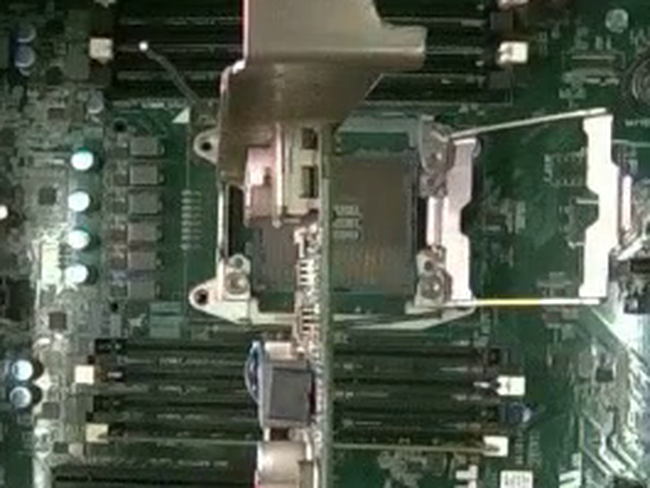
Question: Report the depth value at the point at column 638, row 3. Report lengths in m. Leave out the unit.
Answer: 0.365

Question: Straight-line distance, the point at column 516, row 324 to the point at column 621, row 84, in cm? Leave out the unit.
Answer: 9.2

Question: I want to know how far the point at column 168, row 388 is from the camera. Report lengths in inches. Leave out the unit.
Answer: 13.5

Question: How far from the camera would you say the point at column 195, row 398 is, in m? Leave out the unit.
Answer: 0.341

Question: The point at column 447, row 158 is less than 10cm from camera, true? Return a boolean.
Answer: false

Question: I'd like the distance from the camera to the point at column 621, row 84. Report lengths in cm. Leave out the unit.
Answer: 36.0

